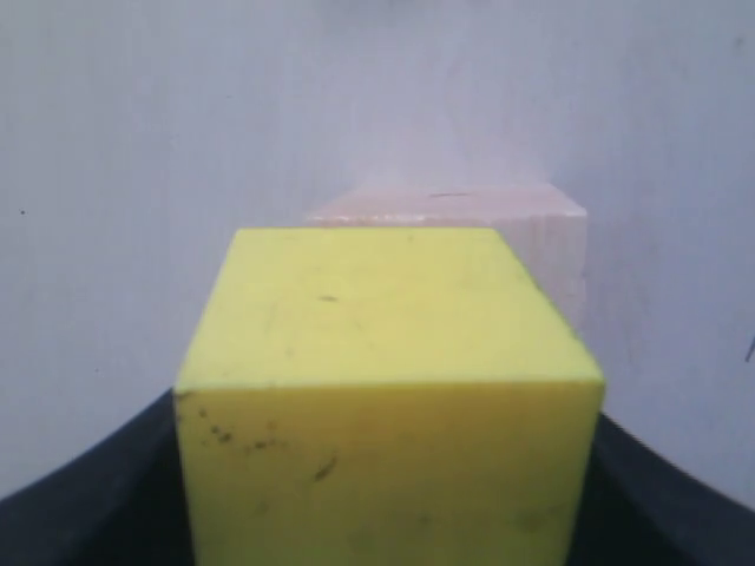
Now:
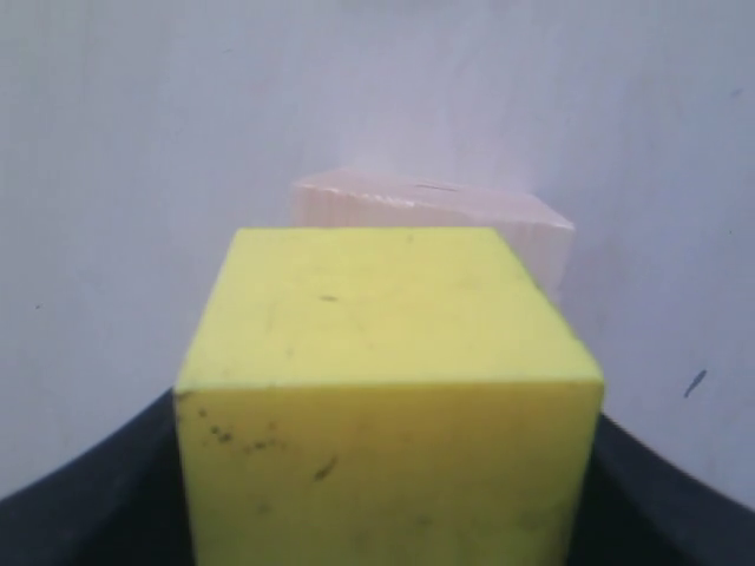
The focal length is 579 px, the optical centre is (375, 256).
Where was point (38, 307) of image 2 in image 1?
[93, 370]
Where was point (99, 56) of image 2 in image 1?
[112, 125]
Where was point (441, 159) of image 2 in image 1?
[449, 165]
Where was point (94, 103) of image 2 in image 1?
[114, 170]
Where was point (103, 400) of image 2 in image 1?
hidden
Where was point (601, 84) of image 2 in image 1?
[595, 64]
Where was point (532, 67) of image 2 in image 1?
[523, 60]
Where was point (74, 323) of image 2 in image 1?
[129, 380]
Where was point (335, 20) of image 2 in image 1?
[324, 51]
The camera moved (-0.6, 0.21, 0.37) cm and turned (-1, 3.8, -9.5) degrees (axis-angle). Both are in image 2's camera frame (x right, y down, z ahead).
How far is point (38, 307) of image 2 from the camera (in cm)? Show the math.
In image 1: (93, 370)
Lens distortion: small
Corrected for the turn = (93, 370) rotated by (1, -3.8, 9.5) degrees = (30, 311)
Shift in x = 30 − 38 = -8 px, too small to triangulate
Depth by eye ≈ 26.1 cm
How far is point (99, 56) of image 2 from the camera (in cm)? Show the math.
In image 1: (112, 125)
Lens distortion: small
Corrected for the turn = (112, 125) rotated by (1, -3.8, 9.5) degrees = (90, 64)
Shift in x = 90 − 99 = -9 px, too small to triangulate
Depth by eye ≈ 23.5 cm
